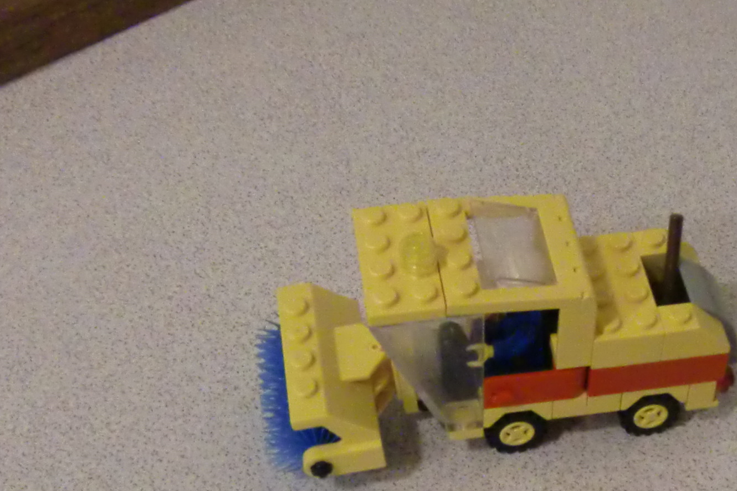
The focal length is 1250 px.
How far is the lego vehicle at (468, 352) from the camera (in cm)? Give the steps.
Edges: (259, 353), (718, 292)
Actual size: about 10.5 cm
Size in the image = sqrt((718 - 259)^2 + (353 - 292)^2) = 463 px
Depth = focal length * actual size / size in the image = 1250 * 10.5 / 463 = 28.3 cm
